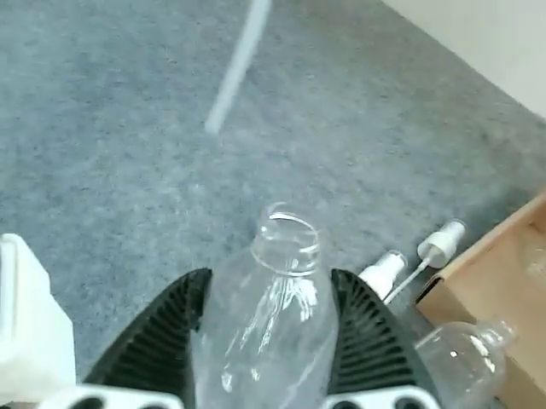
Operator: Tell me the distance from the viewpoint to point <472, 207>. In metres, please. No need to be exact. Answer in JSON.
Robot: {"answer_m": 0.33}
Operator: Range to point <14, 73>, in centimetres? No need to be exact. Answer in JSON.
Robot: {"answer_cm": 37}
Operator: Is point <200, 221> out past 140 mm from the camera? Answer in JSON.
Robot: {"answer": true}
